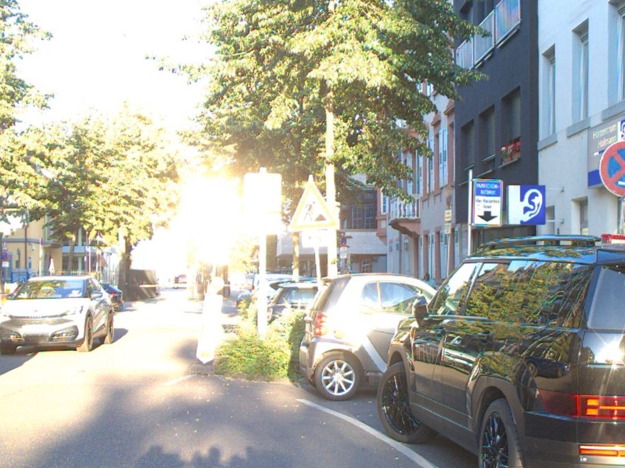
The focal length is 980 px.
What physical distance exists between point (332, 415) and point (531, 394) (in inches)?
197

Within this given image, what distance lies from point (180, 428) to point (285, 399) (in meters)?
2.73

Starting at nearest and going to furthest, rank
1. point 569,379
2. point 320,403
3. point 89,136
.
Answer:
point 569,379, point 320,403, point 89,136

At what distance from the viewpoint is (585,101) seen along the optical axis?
2046cm

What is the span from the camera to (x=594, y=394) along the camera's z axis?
212 inches

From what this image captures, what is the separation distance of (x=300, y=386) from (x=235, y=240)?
3521mm

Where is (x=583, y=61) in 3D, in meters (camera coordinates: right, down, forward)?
(5.65, -3.43, 20.50)

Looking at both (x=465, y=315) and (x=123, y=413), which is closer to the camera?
(x=465, y=315)

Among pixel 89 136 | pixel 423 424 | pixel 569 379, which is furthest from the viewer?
pixel 89 136

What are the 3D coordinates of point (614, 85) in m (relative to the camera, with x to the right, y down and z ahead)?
(5.65, -2.65, 18.34)

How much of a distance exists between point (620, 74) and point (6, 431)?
43.4 feet

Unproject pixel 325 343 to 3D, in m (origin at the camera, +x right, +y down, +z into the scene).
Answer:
(0.16, 1.31, 12.21)

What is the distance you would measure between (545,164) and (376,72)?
7.94 m

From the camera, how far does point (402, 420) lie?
29.6 feet

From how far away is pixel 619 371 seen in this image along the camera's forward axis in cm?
528

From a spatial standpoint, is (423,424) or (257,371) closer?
(423,424)

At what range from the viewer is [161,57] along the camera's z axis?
18059mm

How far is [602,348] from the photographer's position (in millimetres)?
5366

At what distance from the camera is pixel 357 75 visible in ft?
52.5

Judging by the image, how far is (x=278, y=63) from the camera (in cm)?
1767

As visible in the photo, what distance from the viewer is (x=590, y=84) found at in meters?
20.4

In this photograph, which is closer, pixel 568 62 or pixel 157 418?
pixel 157 418

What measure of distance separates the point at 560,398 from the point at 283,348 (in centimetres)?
980
